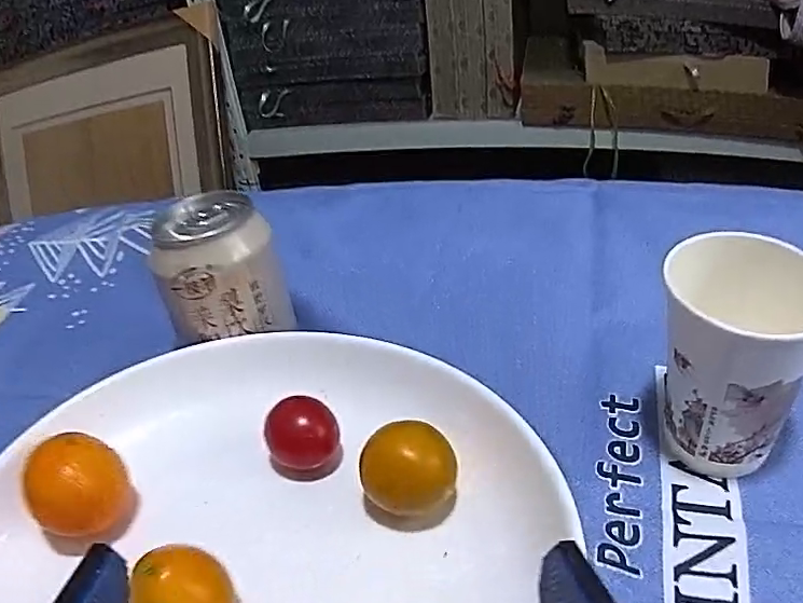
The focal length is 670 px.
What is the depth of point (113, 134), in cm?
123.9
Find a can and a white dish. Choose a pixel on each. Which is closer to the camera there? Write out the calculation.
Can: at (216, 269), depth ~ 30.7 cm
White dish: at (318, 570), depth ~ 24.7 cm
Depths: 24.7 < 30.7
Closer to the camera: white dish
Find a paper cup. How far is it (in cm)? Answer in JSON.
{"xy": [755, 307], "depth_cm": 22.8}
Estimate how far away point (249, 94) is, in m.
1.265
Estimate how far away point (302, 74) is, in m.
1.211
